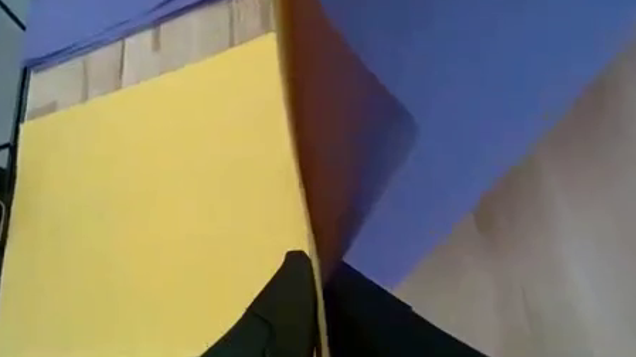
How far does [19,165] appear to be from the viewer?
1.400 feet

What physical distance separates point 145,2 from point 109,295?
0.902 feet

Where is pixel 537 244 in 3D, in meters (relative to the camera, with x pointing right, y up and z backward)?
(0.112, -0.034, -0.246)

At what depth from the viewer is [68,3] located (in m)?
0.476

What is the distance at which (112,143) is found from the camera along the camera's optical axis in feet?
1.270

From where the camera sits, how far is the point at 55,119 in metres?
0.428

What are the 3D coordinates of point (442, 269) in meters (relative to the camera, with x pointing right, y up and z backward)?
(0.068, -0.050, -0.259)

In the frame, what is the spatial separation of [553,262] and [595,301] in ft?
0.080

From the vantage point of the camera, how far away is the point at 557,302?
0.770ft

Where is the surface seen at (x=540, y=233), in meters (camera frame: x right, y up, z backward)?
(0.114, -0.028, -0.247)

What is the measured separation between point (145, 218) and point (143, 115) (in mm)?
94

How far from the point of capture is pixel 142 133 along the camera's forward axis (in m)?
0.378

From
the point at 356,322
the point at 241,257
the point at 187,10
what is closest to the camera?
the point at 356,322

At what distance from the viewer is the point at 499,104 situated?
268 mm

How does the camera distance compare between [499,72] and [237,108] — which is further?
[237,108]

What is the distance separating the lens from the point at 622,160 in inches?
9.64

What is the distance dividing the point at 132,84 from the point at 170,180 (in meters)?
0.116

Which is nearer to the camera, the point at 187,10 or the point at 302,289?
the point at 302,289

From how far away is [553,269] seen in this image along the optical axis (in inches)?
9.45

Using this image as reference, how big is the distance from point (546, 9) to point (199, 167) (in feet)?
0.802

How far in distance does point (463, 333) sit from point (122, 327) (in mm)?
235

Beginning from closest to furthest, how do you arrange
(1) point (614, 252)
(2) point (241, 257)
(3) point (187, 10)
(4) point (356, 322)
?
(4) point (356, 322), (1) point (614, 252), (2) point (241, 257), (3) point (187, 10)

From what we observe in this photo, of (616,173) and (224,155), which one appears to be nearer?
(616,173)
